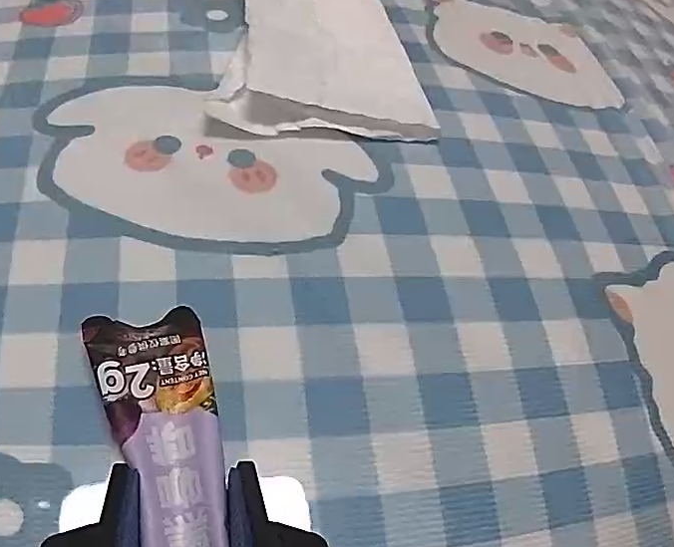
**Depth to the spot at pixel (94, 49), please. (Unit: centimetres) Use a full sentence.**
From the lens, the spot at pixel (94, 49) is about 20.6 centimetres away.

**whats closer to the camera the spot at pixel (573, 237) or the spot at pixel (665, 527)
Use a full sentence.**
Looking at the spot at pixel (573, 237) and the spot at pixel (665, 527), the camera sits closer to the spot at pixel (665, 527).

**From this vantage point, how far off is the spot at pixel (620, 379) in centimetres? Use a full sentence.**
From the lens, the spot at pixel (620, 379) is about 17.0 centimetres away.

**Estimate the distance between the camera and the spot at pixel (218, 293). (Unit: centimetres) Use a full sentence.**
The depth of the spot at pixel (218, 293) is 15.5 centimetres.

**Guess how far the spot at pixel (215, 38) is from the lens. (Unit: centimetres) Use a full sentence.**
From where the picture was taken, the spot at pixel (215, 38) is about 22.2 centimetres away.

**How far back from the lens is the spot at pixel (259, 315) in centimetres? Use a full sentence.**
From where the picture was taken, the spot at pixel (259, 315) is about 15.4 centimetres away.

